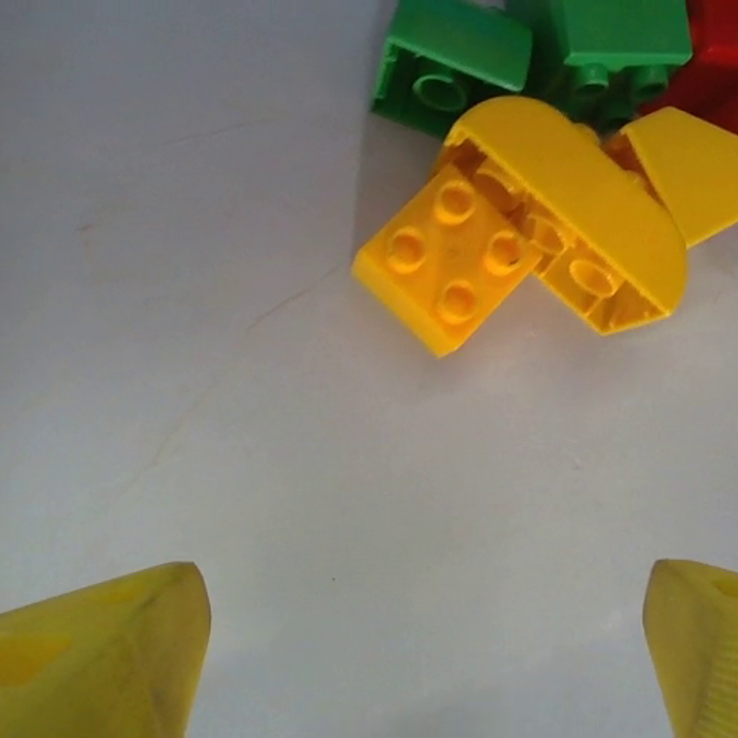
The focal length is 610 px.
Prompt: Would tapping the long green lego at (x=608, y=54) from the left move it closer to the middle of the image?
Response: No.

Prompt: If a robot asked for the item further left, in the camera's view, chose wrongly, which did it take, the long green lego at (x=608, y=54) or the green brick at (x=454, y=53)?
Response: The long green lego.

